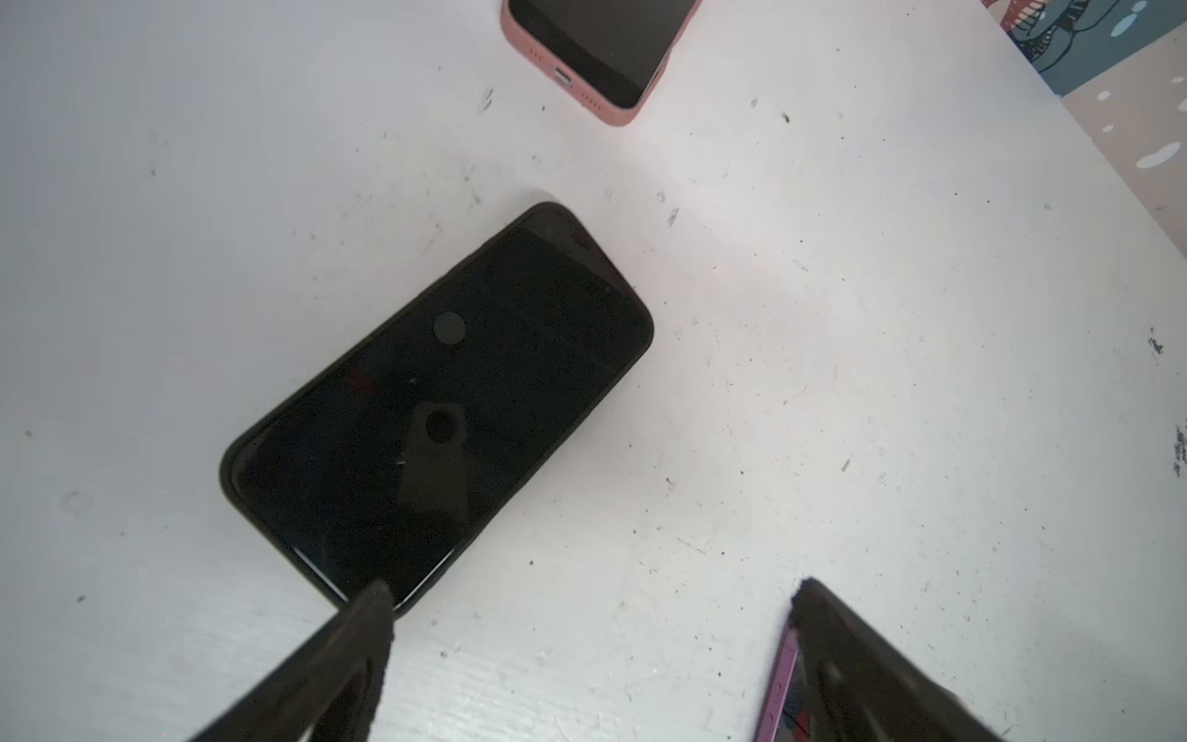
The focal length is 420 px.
**Question:** In m, what is the displacement from the camera's optical center to the phone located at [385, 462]? Use the axes x right, y down, z forward.
**Answer:** -0.069, 0.032, 0.141

